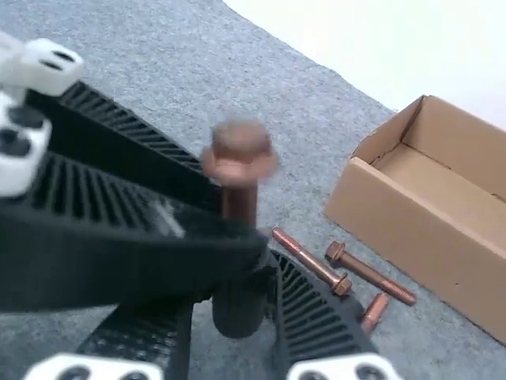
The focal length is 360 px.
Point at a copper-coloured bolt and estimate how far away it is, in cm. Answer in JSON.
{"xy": [336, 255], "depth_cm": 27.8}
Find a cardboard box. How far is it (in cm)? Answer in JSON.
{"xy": [443, 193], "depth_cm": 38.1}
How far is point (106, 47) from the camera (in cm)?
45.7
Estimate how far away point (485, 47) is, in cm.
39.4
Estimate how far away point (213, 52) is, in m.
0.506
